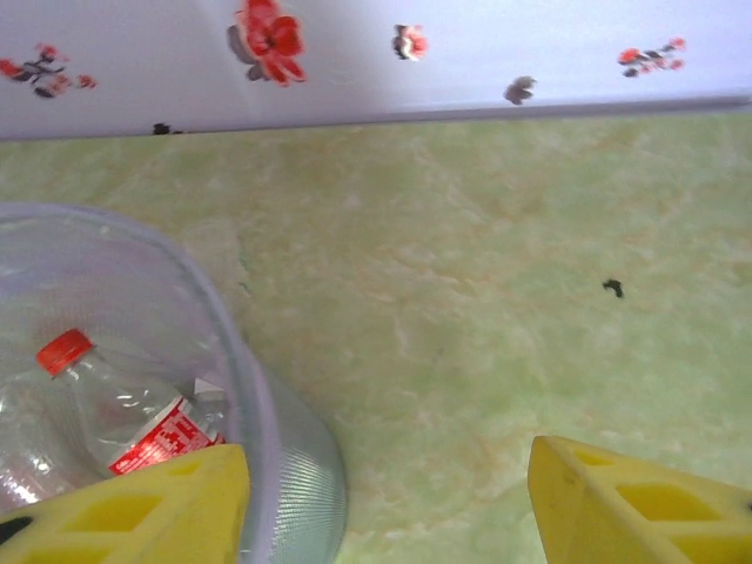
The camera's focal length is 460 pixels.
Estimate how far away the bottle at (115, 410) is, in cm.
28.0
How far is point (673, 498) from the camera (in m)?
0.07
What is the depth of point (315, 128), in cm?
59.3
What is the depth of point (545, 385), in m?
0.42
